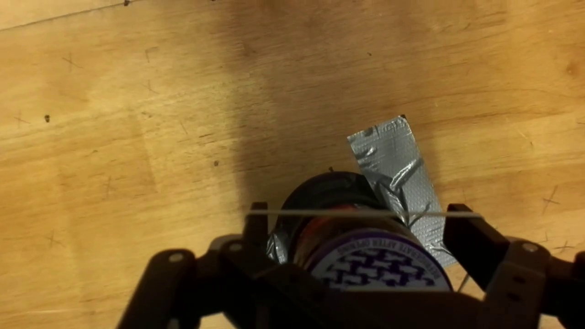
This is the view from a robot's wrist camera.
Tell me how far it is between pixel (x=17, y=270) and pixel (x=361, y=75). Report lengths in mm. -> 327 millimetres
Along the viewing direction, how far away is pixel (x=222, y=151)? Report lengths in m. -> 0.268 metres
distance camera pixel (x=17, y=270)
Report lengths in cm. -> 28.3 centimetres
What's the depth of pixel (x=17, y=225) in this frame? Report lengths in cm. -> 28.0 centimetres
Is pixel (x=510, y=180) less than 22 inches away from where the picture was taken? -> Yes
